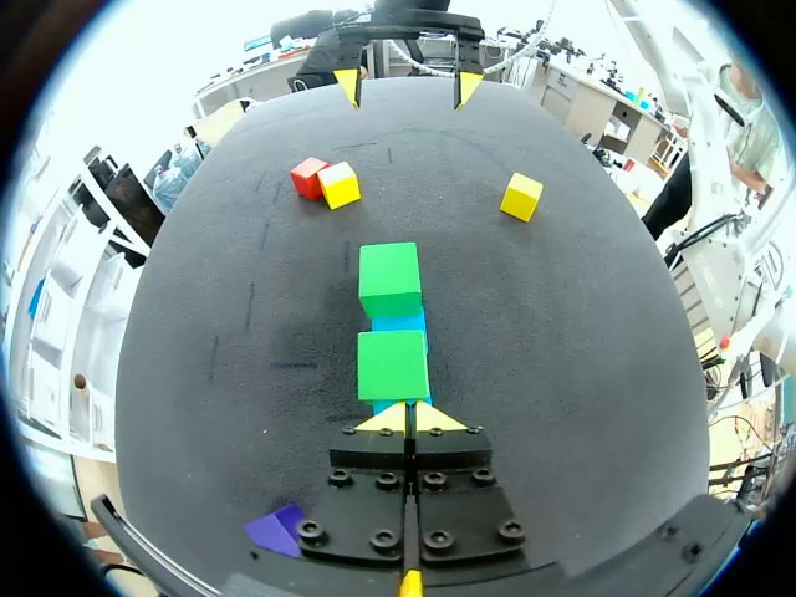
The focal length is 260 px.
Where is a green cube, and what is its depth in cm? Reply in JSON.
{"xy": [391, 292], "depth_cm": 12.6}
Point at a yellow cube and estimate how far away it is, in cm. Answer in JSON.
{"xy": [524, 192], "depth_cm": 20.4}
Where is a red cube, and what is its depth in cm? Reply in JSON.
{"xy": [305, 173], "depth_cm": 21.7}
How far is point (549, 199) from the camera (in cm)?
24.5
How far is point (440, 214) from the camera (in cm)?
22.8
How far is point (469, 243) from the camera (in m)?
0.21
